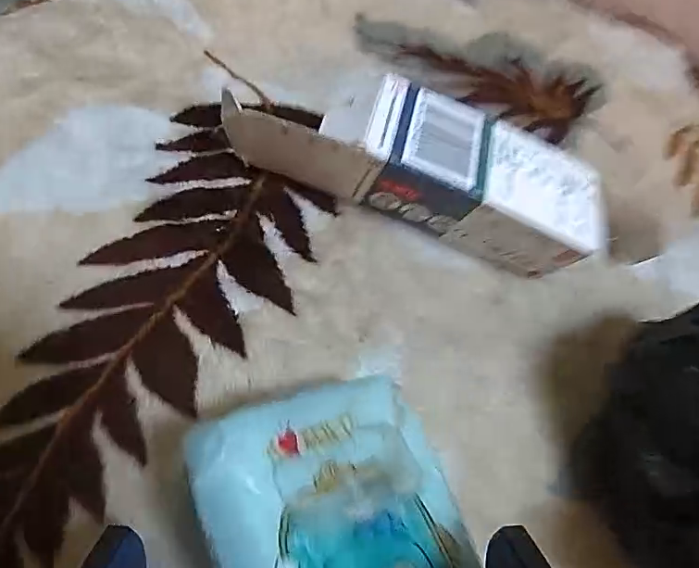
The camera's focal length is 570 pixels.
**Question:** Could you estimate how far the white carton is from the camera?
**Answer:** It's 6.2 inches away.

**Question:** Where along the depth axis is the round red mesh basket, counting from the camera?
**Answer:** I can't see the round red mesh basket here.

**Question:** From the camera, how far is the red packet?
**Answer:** This photo doesn't show any red packet.

